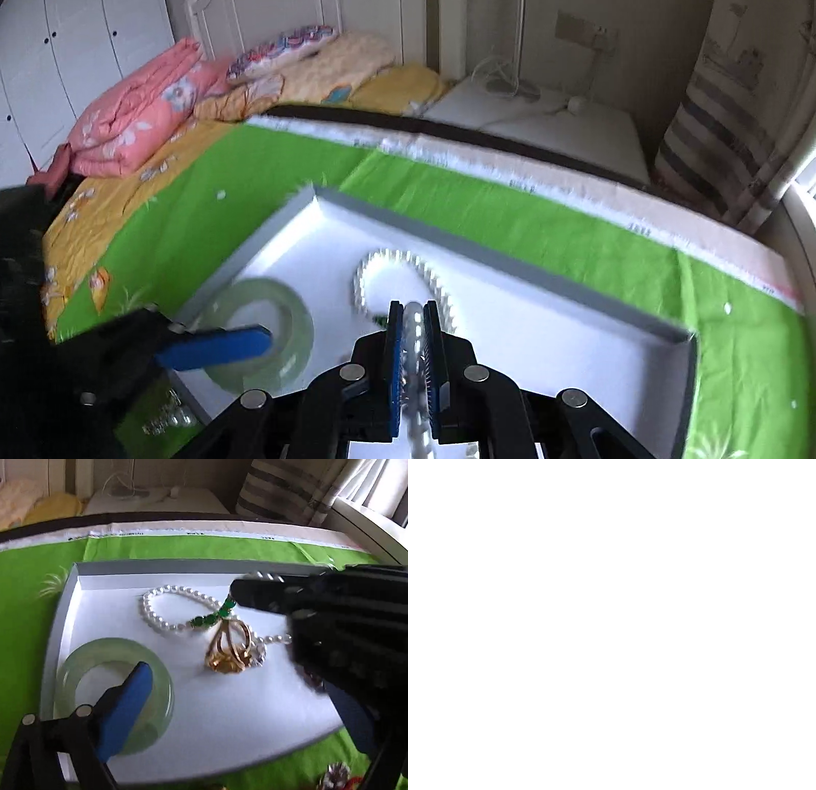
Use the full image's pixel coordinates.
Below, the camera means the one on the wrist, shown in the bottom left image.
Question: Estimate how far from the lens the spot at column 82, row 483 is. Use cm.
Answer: about 70.6 centimetres

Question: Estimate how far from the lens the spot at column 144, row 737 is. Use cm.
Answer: about 11.8 centimetres

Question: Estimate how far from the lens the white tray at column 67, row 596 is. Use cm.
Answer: about 16.3 centimetres

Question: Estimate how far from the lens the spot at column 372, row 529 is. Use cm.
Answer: about 41.4 centimetres

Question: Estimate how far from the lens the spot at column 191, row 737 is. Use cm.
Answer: about 13.8 centimetres

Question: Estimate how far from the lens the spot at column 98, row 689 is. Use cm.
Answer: about 13.8 centimetres

